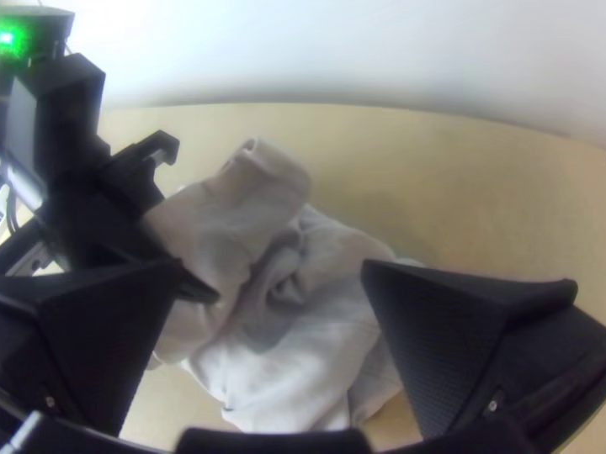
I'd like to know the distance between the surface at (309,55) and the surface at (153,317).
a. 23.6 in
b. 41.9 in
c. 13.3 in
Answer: a.
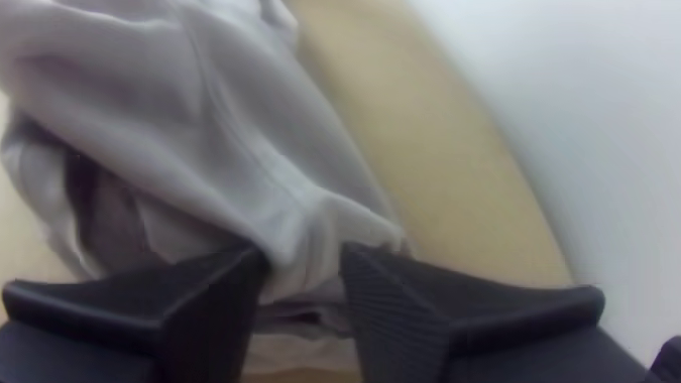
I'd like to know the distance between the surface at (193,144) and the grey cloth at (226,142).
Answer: 0.5 in
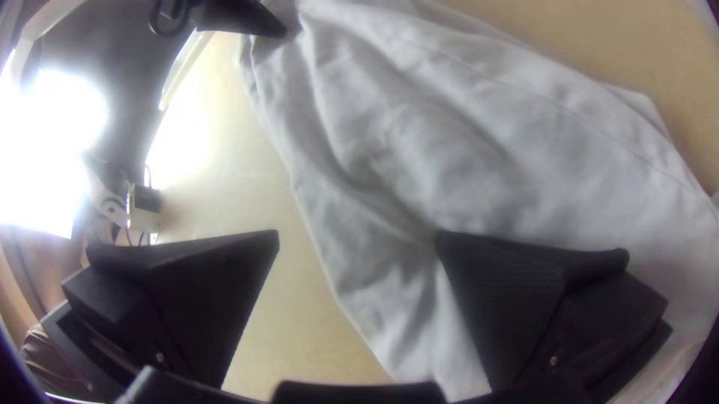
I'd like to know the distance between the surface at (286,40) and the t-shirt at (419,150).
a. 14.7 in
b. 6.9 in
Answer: b.
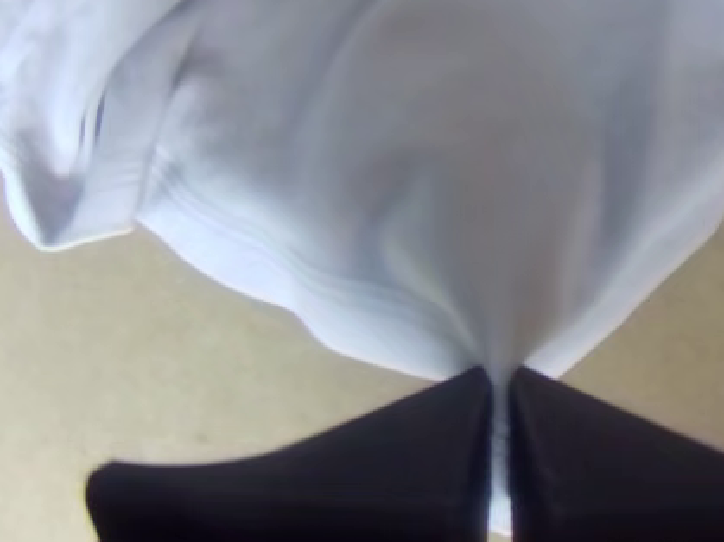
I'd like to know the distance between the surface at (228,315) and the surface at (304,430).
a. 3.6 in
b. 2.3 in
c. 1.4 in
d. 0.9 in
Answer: c.
